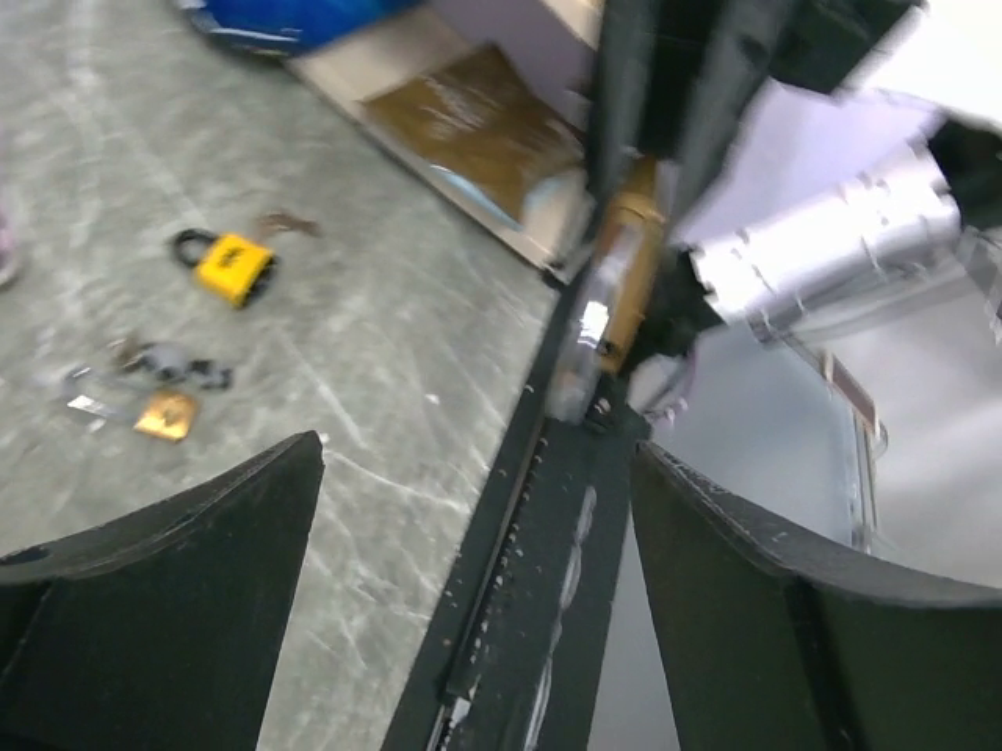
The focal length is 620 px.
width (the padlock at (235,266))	4.5 cm
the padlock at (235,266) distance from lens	43.9 cm
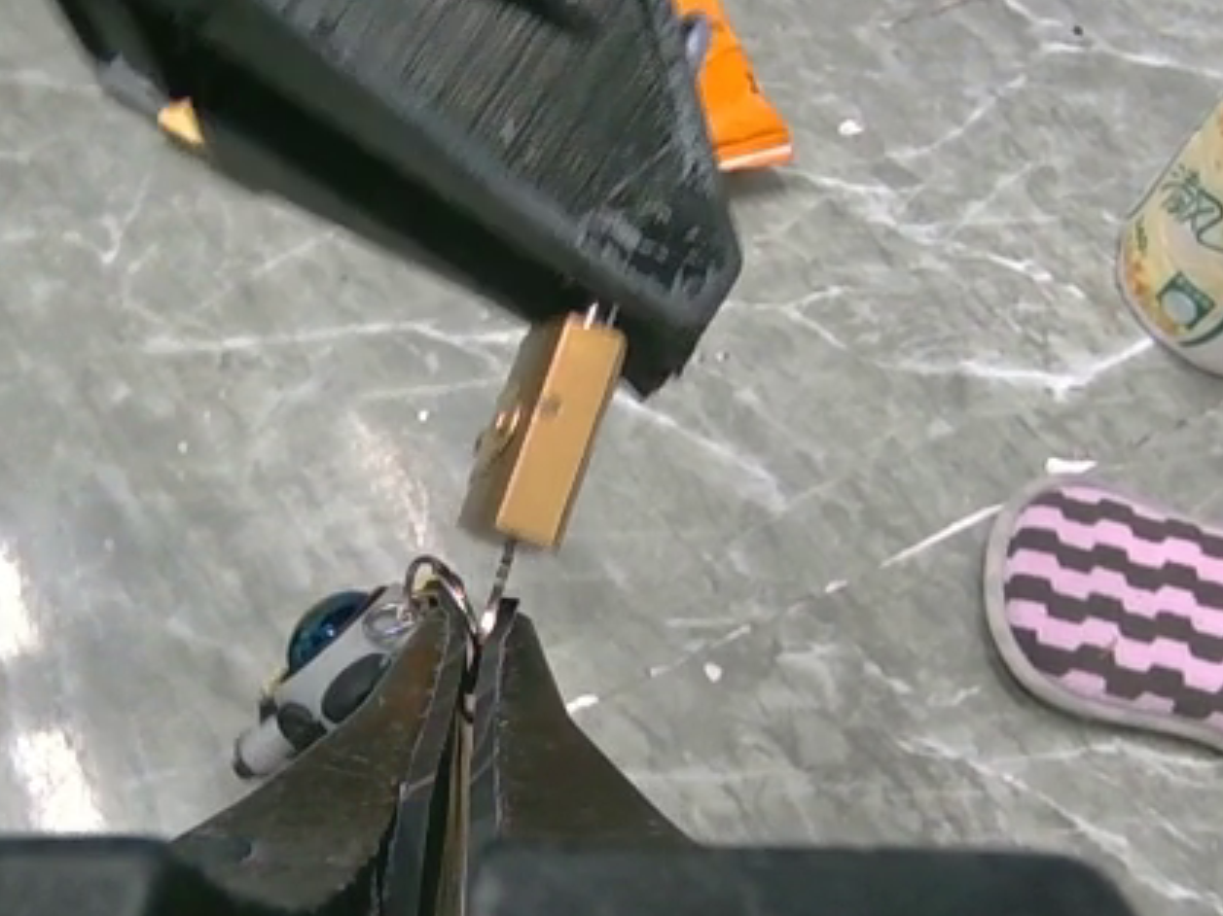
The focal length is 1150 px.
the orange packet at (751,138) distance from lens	47.0 cm
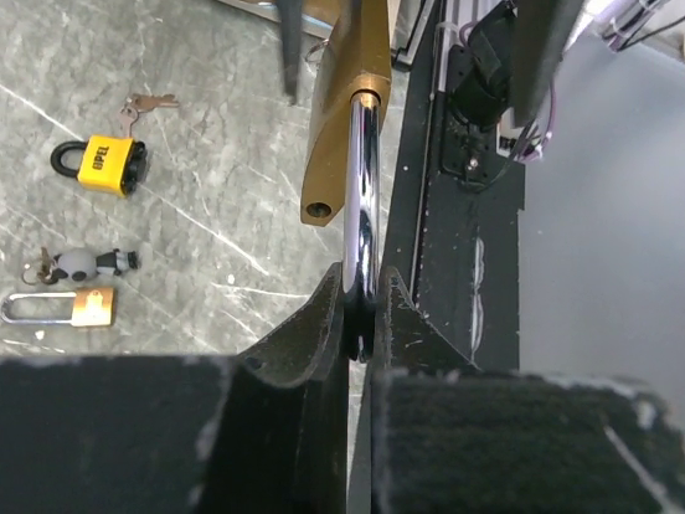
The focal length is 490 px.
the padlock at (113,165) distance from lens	39.9 cm
